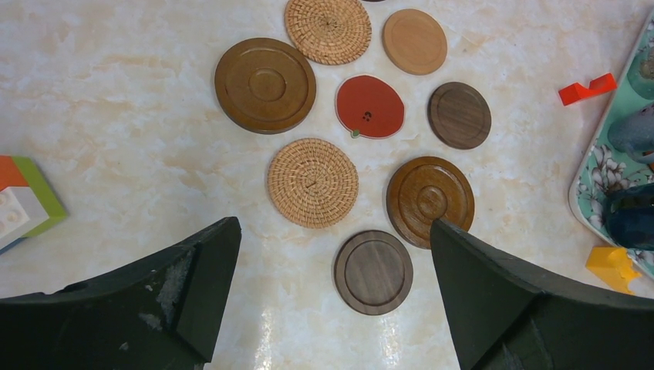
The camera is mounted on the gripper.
The surface at <280, 321> has a depth from the camera of 33.4 centimetres.
The depth of the surface at <341, 253> is 35.5 centimetres.
From the lens, the surface at <187, 141> is about 34.2 centimetres away.
